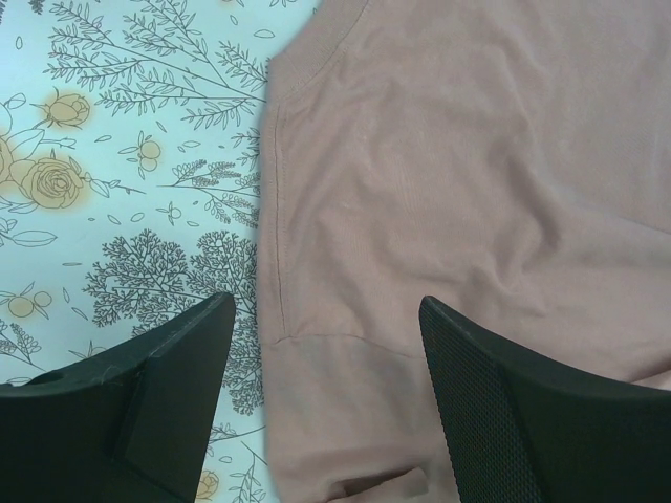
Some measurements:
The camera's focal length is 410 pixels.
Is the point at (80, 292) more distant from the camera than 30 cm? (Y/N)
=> N
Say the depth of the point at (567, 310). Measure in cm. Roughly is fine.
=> 29 cm
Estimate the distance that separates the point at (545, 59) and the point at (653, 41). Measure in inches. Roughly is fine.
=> 4 in
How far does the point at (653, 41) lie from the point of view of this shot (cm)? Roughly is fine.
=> 29 cm
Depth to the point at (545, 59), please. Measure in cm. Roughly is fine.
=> 27 cm
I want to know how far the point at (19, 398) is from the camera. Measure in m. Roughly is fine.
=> 0.05 m
